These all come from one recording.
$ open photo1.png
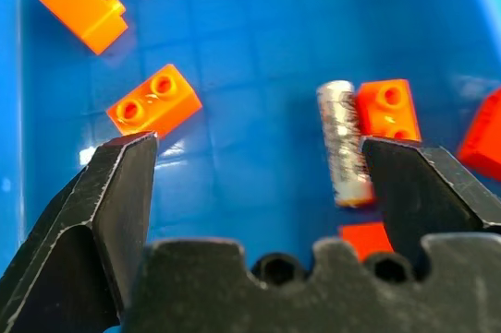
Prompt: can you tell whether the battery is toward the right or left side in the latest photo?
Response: right

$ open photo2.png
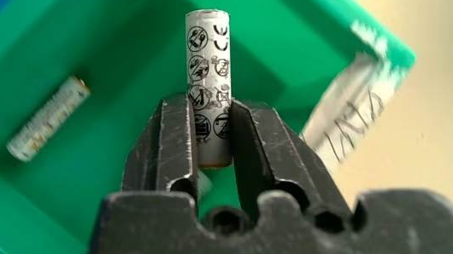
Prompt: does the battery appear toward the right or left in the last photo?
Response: left

